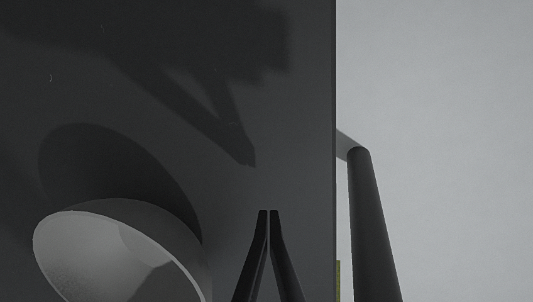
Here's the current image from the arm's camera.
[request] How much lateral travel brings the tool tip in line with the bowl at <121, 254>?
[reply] Left 11.6 cm
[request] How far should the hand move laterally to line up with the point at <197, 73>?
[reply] Left 3.7 cm
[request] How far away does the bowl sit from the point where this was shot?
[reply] 21.5 cm
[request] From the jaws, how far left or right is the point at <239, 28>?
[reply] Left 1.4 cm
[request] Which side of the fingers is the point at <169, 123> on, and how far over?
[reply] Left 5.9 cm
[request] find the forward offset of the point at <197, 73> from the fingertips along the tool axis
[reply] 4.6 cm
